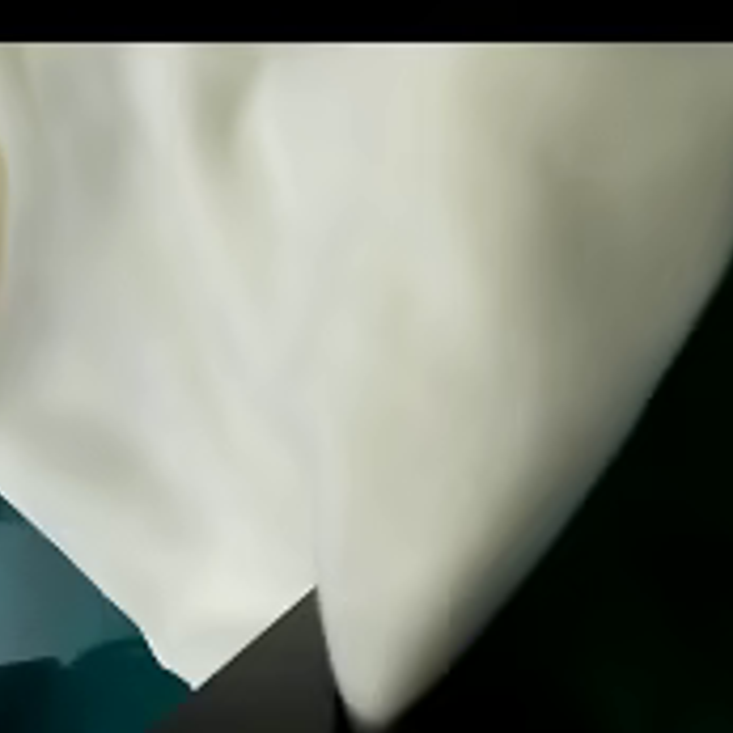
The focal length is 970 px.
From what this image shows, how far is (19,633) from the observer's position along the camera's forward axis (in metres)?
0.425

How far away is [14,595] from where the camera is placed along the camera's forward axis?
1.403 ft

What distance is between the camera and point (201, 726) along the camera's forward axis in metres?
0.105

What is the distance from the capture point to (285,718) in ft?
0.355

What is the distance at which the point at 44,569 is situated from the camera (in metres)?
0.402

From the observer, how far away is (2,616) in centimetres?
44.2

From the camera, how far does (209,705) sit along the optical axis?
109 millimetres
